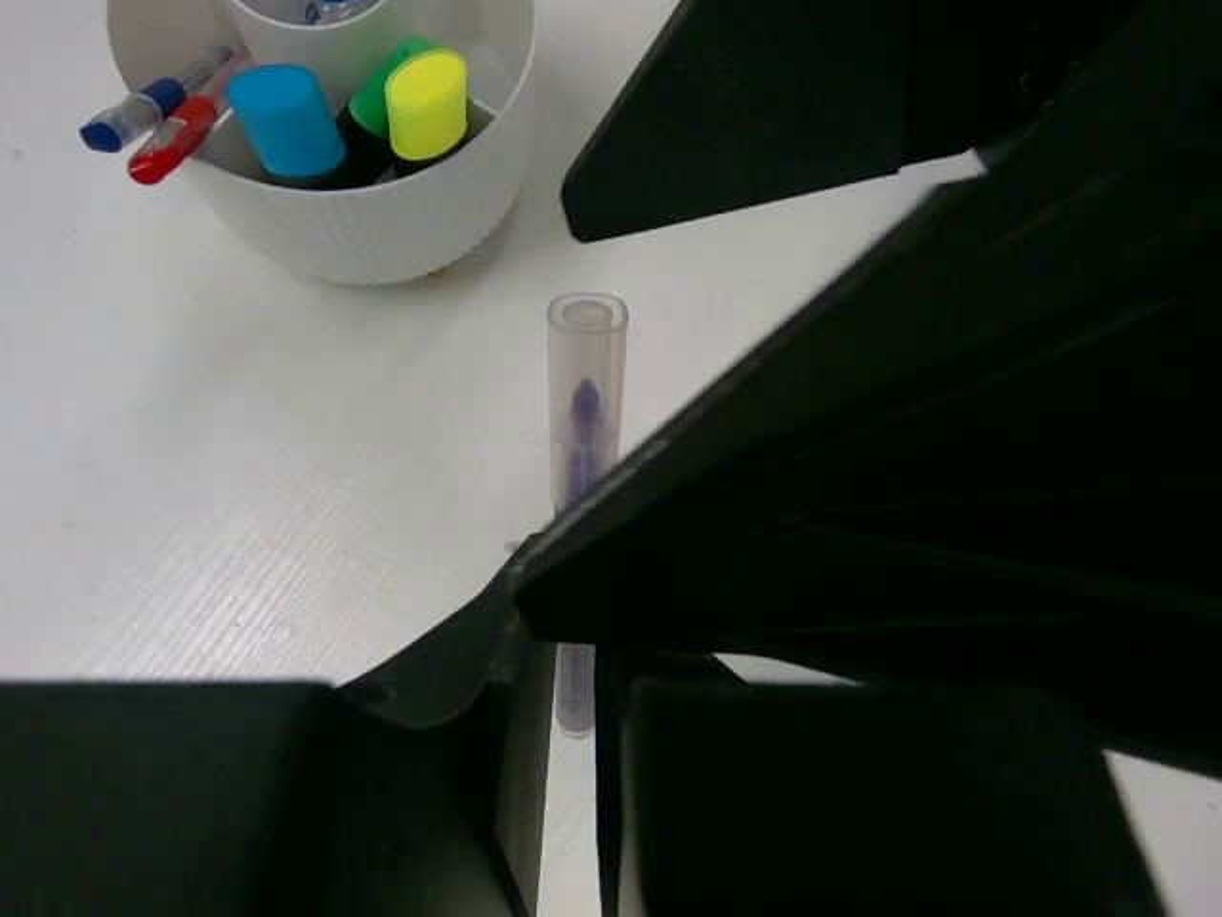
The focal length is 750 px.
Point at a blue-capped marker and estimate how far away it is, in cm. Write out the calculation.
Location: (281, 113)
Edges: (262, 65), (315, 188)
Apparent size = √((315 - 262)² + (188 - 65)²) = 134 px
Real size ≈ 4.1 cm
Distance from the camera = focal length · real size / apparent size = 750 · 4.1 / 134 = 22.9 cm
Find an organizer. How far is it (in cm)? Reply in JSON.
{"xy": [405, 228], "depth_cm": 27.4}
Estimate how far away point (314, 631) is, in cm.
30.4
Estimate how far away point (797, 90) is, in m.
0.130
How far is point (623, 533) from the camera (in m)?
0.073
